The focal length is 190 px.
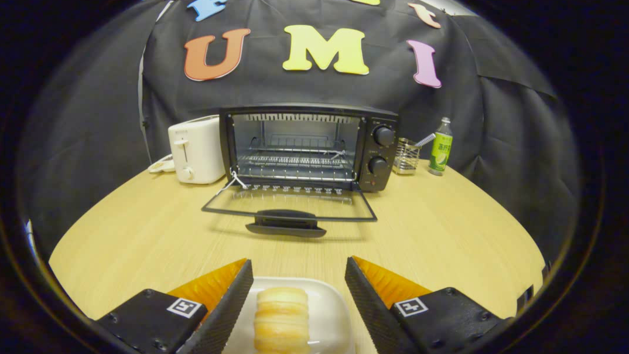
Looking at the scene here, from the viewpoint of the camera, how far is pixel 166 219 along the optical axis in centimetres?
25.9

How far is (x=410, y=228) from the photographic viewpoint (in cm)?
29.2

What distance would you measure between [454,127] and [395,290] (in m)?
1.00

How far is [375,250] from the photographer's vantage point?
0.24 m

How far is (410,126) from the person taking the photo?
0.74 meters

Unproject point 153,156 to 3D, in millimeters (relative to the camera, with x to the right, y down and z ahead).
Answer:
(-799, -143, 704)

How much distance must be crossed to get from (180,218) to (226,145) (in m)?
0.17

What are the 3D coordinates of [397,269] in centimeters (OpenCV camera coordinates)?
(11.4, 13.7, 20.9)

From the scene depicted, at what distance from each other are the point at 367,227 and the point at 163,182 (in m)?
0.49

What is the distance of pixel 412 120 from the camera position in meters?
0.73

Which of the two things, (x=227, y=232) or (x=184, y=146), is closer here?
(x=227, y=232)

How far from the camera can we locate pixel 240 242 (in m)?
0.24

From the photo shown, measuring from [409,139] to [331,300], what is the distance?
31.38 inches

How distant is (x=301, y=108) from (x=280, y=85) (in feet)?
1.48

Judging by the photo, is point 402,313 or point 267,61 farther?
point 267,61

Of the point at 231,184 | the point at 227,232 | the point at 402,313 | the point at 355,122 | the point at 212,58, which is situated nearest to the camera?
the point at 402,313

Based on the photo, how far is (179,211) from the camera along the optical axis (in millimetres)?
286

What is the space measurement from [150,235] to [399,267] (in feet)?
1.27

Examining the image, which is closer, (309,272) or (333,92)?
(309,272)

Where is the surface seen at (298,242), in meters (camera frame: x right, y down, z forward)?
(-0.022, 0.105, 0.253)

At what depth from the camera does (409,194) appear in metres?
0.41

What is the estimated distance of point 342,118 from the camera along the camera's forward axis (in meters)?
0.31

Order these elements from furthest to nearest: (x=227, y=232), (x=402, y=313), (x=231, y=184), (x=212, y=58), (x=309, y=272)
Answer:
(x=212, y=58)
(x=231, y=184)
(x=227, y=232)
(x=309, y=272)
(x=402, y=313)
